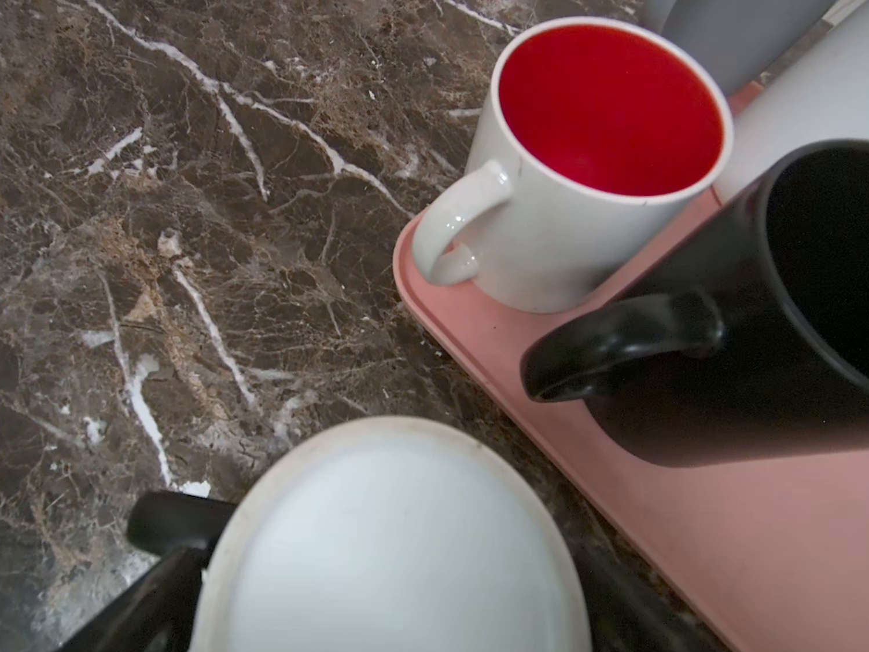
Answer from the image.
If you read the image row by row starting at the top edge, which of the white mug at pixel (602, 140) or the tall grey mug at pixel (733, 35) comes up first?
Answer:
the tall grey mug
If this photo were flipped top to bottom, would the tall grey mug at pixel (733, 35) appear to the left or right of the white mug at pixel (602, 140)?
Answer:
right
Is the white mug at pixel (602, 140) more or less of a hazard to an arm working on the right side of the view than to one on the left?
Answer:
more
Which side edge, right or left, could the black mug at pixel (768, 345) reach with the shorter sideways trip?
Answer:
right
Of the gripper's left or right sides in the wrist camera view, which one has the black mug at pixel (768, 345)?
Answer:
right
